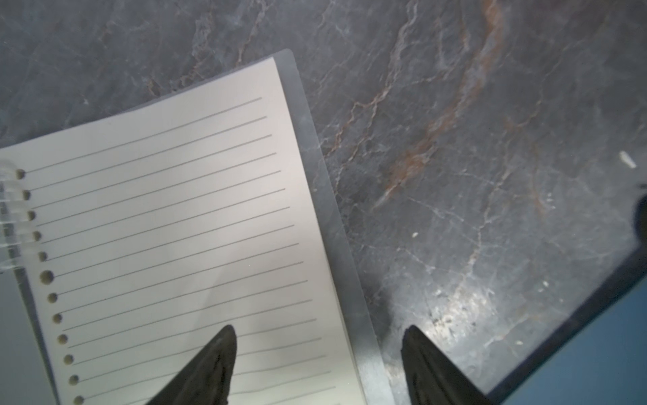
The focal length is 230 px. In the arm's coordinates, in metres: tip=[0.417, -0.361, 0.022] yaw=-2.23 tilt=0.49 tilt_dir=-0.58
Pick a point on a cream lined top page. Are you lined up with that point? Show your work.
Cream lined top page: at (169, 203)
Where the gripper would land: (322, 319)
Gap right in the image ≈ -0.075 m
Gap up in the image ≈ 0.052 m
Image right, in the arm's axes = (cos(yaw), sin(yaw)) = (cos(-2.23), sin(-2.23)) = (-0.612, -0.790)
Image up, in the arm's axes = (-sin(yaw), cos(yaw)) = (0.790, -0.612)
Move = gap right × image right + gap up × image up = -0.075 × (-0.612, -0.790) + 0.052 × (0.790, -0.612) = (0.087, 0.027) m
New position = tip + move = (0.417, -0.361) + (0.087, 0.027) = (0.504, -0.334) m
Distance to move = √(0.087² + 0.027²) = 0.091 m
Lined up (within 0.02 m)? 0.091 ≥ 0.02, so no
